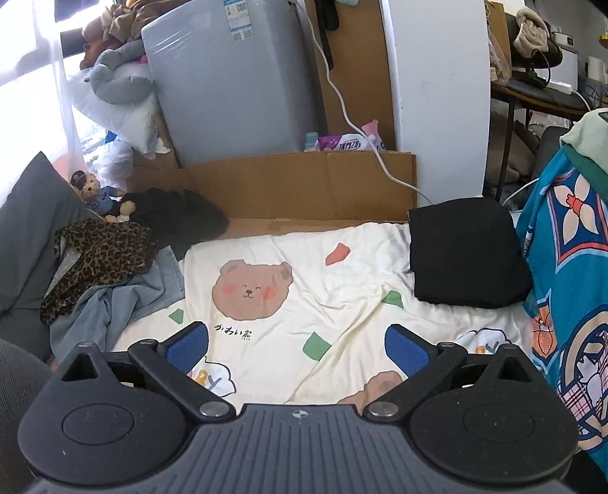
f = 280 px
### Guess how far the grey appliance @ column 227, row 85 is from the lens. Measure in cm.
75.6

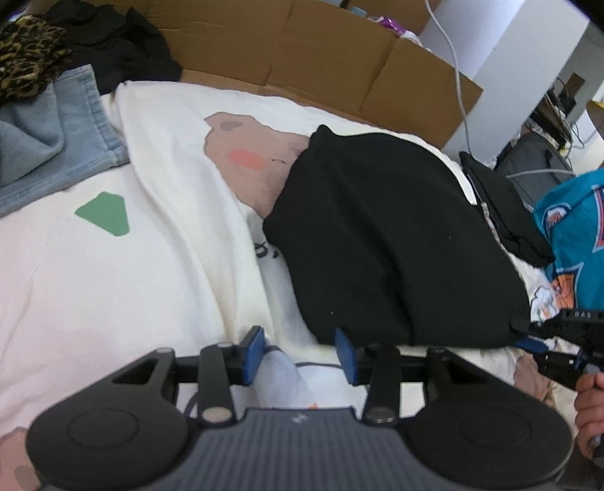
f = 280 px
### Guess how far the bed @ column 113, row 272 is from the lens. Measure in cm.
16.1

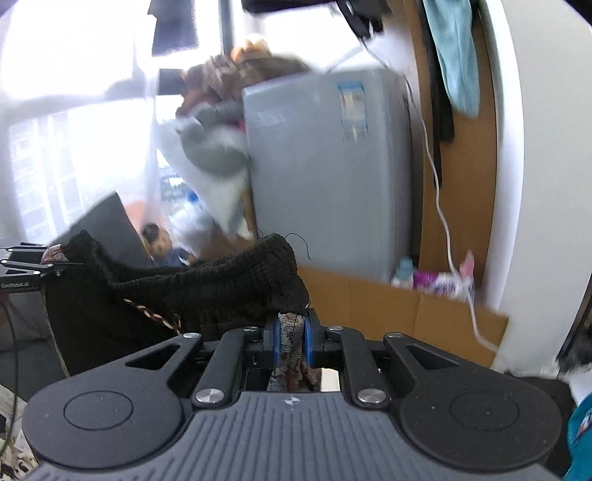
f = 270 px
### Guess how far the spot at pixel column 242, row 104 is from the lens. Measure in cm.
86.1

